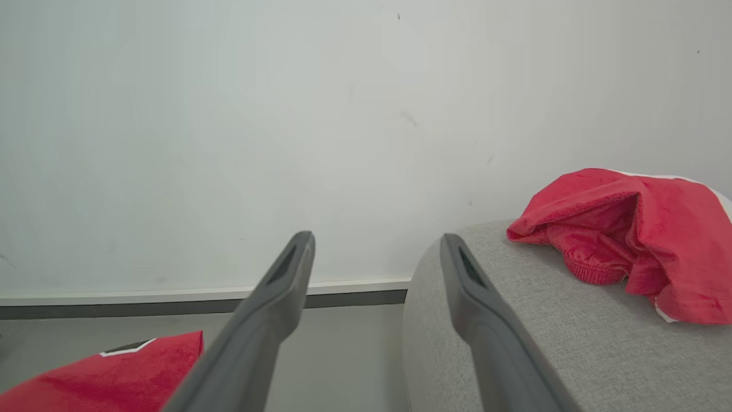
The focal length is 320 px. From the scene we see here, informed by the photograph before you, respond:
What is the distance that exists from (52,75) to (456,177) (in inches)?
29.35

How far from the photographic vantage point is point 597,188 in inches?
10.56

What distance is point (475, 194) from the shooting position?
0.659 meters

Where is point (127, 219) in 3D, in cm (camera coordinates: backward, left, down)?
(-66.6, 49.1, 2.7)

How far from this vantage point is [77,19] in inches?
20.41

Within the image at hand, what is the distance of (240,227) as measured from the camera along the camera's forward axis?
0.680 m

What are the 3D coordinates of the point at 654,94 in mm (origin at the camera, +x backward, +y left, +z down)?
(-570, -549, -214)

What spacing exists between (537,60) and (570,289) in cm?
45.1

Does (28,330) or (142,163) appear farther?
(28,330)

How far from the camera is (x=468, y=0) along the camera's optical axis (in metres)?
0.516

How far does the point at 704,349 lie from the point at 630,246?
86mm

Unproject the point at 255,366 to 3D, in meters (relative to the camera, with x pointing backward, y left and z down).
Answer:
(-0.067, 0.024, 0.034)

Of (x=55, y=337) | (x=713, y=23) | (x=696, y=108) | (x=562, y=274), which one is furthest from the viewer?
(x=55, y=337)

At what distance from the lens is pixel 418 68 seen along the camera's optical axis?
1.830 feet

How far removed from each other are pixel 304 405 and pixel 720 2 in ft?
3.376

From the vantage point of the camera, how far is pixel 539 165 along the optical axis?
24.90 inches

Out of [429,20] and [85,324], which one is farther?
[85,324]

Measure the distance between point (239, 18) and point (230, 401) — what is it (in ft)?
1.975

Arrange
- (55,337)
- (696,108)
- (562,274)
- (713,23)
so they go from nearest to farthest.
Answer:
(562,274), (713,23), (696,108), (55,337)

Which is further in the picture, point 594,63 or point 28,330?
point 28,330

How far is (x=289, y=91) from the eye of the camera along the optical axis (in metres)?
0.571

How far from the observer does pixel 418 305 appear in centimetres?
38.3

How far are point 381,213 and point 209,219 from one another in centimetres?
35.3
